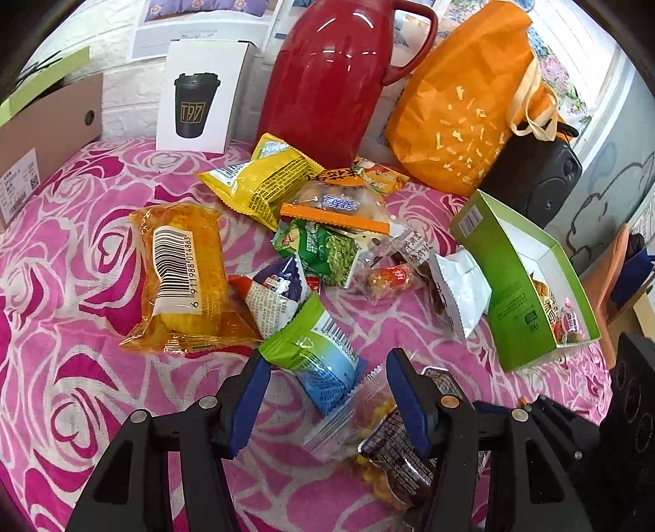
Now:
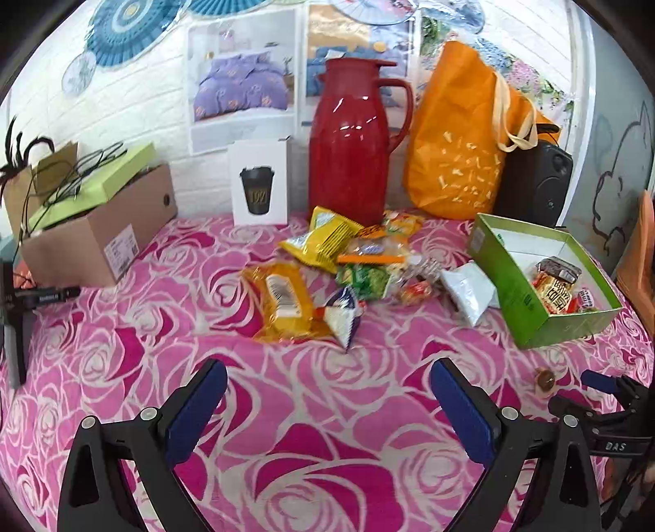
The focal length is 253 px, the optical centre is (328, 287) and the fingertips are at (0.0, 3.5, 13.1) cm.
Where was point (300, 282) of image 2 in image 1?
[214, 241]
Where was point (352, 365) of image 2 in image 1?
[285, 398]
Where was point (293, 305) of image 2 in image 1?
[189, 288]
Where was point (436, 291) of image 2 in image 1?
[418, 282]
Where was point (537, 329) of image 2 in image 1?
[539, 355]
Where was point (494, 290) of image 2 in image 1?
[489, 293]
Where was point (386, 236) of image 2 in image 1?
[363, 187]
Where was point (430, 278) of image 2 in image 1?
[412, 260]
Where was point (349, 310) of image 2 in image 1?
[289, 301]
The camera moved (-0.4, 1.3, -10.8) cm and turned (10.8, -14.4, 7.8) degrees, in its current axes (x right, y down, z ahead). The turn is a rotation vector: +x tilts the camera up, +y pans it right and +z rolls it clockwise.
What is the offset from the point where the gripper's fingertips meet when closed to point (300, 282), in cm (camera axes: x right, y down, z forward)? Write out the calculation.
Match in image 1: (214, 241)
Lens distortion: small
Corrected for the turn = (214, 241) rotated by (-10.8, 14.4, -7.8) degrees = (283, 301)
Disparity in y = 301 - 282 = 19 px
Pixels from centre = 301 - 287 = 14 px
Depth = (focal length · move down - pixels from centre · move ahead) / disparity = (253 · 1.3 - 14 · (-10.8)) / 19 = (328.9 - (-151.2)) / 19 = 480.1 / 19 = 25.3 cm
Right of the camera = (x - centre x) · depth / focal length = (300 - 328) · 25.3 / 253 = -2.8 cm
Down from the camera = (y - centre y) · depth / focal length = (282 - 287) · 25.3 / 253 = -0.5 cm
From the fingertips = (right, down, depth) - fingertips = (-2.8, -0.5, 25.3) - (0.0, 3.5, 13.1) = (-2.8, -4.0, 12.2) cm
Between the fingers? no
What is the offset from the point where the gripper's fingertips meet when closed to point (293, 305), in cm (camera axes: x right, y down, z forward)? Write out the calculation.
Match in image 1: (189, 288)
Lens distortion: large, but it has little effect on this depth
Corrected for the turn = (189, 288) rotated by (-10.8, 14.4, -7.8) degrees = (265, 348)
Disparity in y = 348 - 305 = 43 px
Pixels from centre = 348 - 287 = 61 px
Depth = (focal length · move down - pixels from centre · move ahead) / disparity = (253 · 1.3 - 61 · (-10.8)) / 43 = (328.9 - (-658.8)) / 43 = 987.7 / 43 = 23.0 cm
Right of the camera = (x - centre x) · depth / focal length = (293 - 328) · 23.0 / 253 = -3.2 cm
Down from the camera = (y - centre y) · depth / focal length = (305 - 287) · 23.0 / 253 = 1.6 cm
From the fingertips = (right, down, depth) - fingertips = (-3.2, 1.6, 23.0) - (0.0, 3.5, 13.1) = (-3.2, -1.9, 9.9) cm
Between the fingers? no
